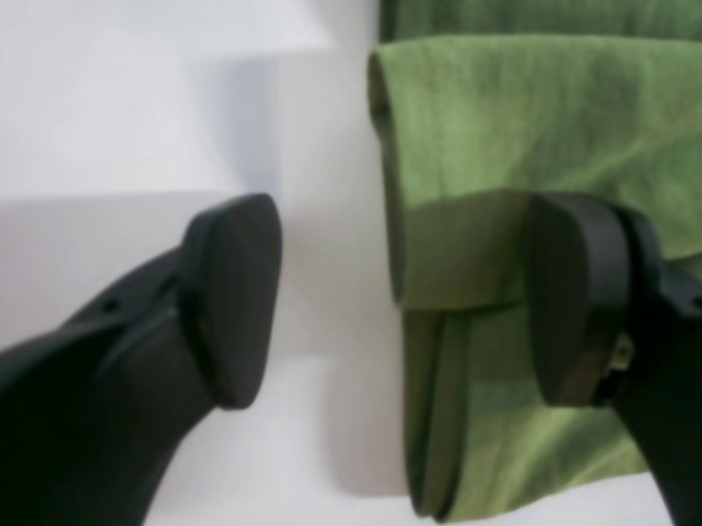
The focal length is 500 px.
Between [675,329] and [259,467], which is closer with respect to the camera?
[675,329]

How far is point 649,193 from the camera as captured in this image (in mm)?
106

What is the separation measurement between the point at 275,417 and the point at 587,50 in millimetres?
118

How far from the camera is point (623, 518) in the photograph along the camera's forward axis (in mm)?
147

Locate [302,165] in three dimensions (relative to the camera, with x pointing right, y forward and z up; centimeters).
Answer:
(-1.1, 12.3, 2.4)

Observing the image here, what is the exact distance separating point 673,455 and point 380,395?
3.08 inches

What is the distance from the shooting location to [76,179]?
0.408 feet

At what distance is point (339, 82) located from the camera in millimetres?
119

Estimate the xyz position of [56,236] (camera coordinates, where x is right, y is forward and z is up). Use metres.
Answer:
(-0.069, 0.127, 0.006)

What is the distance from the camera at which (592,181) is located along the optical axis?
0.106 meters

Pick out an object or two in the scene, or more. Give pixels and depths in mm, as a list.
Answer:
- T-shirt (644, 122): 101 mm

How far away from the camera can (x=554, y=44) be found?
99 mm

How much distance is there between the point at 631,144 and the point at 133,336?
0.103 metres

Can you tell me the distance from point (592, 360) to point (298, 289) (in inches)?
2.96

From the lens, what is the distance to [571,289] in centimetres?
7.9

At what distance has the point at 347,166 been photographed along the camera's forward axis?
0.124 meters

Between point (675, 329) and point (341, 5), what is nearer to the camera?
point (675, 329)

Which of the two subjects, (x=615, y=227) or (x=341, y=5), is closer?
(x=615, y=227)
